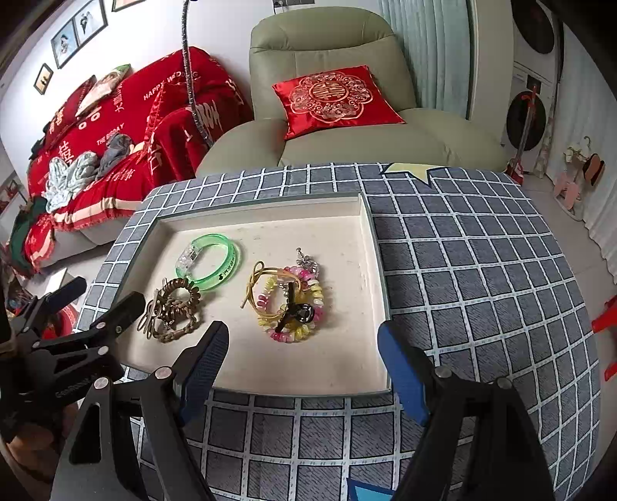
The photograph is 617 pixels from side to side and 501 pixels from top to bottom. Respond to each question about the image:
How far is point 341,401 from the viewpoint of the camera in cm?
16.3

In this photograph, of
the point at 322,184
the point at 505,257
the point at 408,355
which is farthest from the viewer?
the point at 322,184

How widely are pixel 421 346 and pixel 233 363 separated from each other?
0.17 m

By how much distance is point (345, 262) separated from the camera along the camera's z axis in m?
0.24

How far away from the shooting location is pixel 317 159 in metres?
0.59

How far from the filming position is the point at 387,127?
2.087ft

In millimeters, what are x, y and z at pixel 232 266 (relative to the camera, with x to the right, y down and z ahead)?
(-76, 3, 252)

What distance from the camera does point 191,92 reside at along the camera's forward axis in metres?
0.58

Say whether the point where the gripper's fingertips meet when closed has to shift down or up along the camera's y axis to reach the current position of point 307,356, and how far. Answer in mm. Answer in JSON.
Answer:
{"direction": "down", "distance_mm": 42}

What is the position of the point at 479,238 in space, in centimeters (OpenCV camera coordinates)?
(22.3, -3.1, 23.6)

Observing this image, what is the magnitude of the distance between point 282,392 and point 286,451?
51mm

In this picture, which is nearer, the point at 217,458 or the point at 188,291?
the point at 217,458

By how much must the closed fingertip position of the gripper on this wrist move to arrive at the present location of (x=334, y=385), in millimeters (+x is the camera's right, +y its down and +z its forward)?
(25, 61, 41)

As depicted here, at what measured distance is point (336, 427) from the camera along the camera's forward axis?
149 millimetres

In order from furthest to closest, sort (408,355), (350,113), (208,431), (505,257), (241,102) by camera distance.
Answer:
(241,102)
(350,113)
(505,257)
(208,431)
(408,355)

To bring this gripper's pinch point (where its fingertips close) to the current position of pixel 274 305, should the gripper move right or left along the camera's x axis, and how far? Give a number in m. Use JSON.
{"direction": "left", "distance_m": 0.027}

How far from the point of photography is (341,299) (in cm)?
21.7

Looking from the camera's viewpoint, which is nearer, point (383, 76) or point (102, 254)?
point (383, 76)

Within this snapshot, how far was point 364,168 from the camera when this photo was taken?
352 millimetres

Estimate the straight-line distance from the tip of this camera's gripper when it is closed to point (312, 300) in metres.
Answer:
0.08

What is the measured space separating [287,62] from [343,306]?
1123mm

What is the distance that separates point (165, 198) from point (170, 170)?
0.50 metres

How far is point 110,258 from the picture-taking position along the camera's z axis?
31.1 centimetres

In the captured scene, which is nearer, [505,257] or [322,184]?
[505,257]

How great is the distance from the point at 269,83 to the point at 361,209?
978mm

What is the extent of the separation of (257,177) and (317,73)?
82.1cm

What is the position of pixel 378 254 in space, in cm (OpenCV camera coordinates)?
(6.7, -0.8, 20.4)
